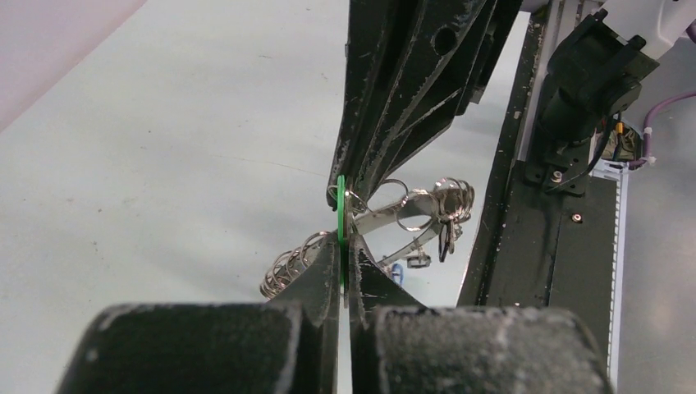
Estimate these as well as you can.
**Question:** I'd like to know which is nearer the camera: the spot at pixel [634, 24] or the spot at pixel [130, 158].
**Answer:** spot at pixel [634, 24]

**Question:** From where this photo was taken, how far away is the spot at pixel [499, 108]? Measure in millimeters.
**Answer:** 504

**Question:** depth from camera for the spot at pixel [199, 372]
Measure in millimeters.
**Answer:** 31

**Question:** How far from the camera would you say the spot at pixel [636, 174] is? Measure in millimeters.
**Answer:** 436

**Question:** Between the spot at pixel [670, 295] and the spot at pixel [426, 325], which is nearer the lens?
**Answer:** spot at pixel [426, 325]

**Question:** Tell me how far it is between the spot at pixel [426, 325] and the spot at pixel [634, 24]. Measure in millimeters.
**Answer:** 427

